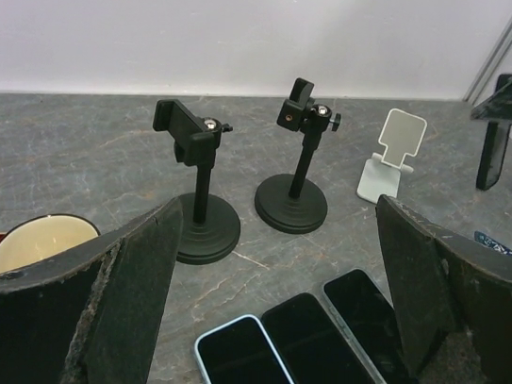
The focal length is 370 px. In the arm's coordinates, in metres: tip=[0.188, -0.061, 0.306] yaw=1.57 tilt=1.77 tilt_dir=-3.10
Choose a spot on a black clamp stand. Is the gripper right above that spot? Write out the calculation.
Black clamp stand: pixel (212, 223)
Where the gripper would land: below the image
Gap right in the image ≈ -0.036 m
Gap up in the image ≈ 0.226 m
Image right, in the arm's axes = (cos(yaw), sin(yaw)) = (cos(1.57), sin(1.57)) = (0.001, 1.000)
Image up, in the arm's axes = (-sin(yaw), cos(yaw)) = (-1.000, 0.001)
Move = gap right × image right + gap up × image up = -0.036 × (0.001, 1.000) + 0.226 × (-1.000, 0.001) = (-0.226, -0.036) m
Target = tip + move = (0.188, -0.061) + (-0.226, -0.036) = (-0.038, -0.097) m
Distance to move = √((-0.226)² + (-0.036)²) = 0.229 m
Lined up (within 0.02 m)? 0.229 ≥ 0.02, so no
